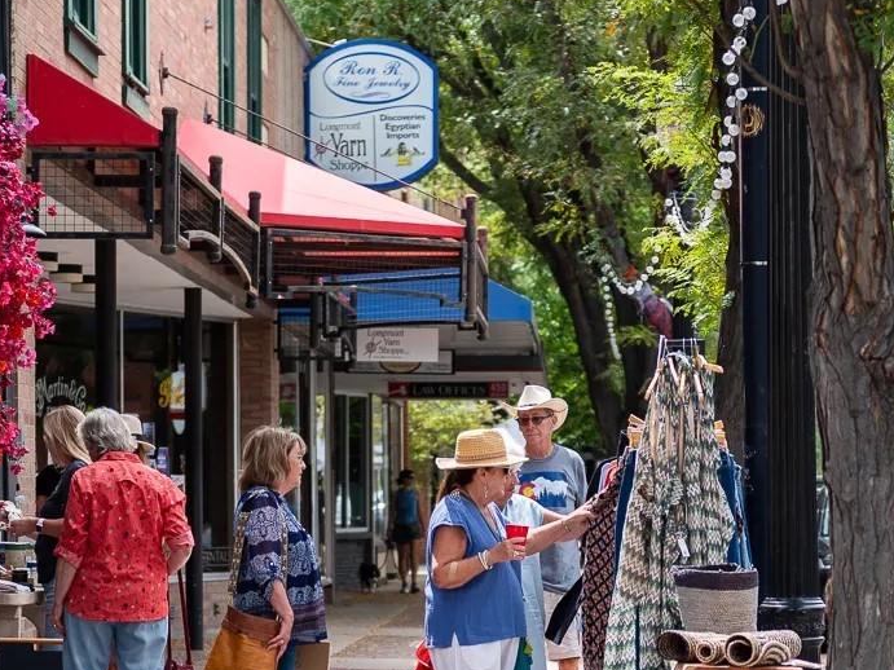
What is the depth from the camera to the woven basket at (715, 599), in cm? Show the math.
Edges: (676, 599), (758, 599)
Real size parallel to the image plane ~ 29.6 cm
Size in the image = 758 - 676 = 82 px
Focal length ~ 3880 px
Distance from the camera = focal length * real size / size in the image = 3880 * 29.6 / 82 = 1400.6 cm
